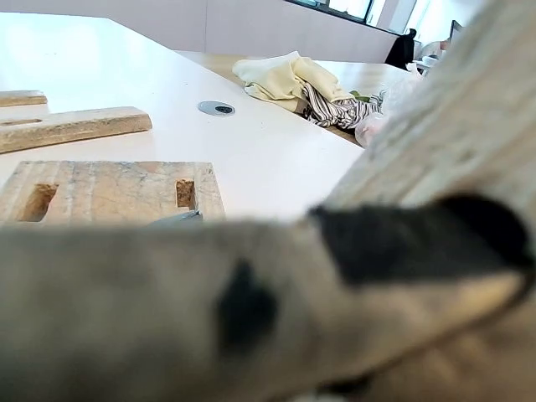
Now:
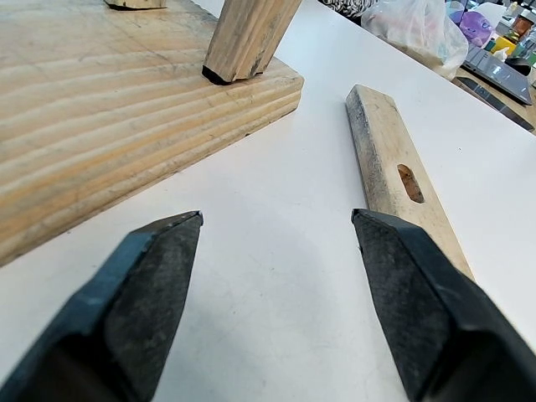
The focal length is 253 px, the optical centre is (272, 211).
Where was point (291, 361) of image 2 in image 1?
out of view
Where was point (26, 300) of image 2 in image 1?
out of view
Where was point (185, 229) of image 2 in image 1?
on the gripper
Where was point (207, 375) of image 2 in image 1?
out of view
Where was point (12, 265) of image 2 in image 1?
out of view
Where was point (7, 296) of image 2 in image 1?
out of view
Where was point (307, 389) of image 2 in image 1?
out of view
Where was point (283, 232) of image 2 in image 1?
out of view
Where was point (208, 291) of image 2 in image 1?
out of view
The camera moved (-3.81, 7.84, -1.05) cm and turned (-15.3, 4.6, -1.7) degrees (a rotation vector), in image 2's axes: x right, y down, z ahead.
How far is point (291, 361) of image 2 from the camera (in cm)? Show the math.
Same point in image 1: out of view, so can't triangulate
Depth by eye ≈ 9.3 cm
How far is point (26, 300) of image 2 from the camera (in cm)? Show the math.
Same point in image 1: out of view, so can't triangulate
Depth by eye ≈ 8.1 cm
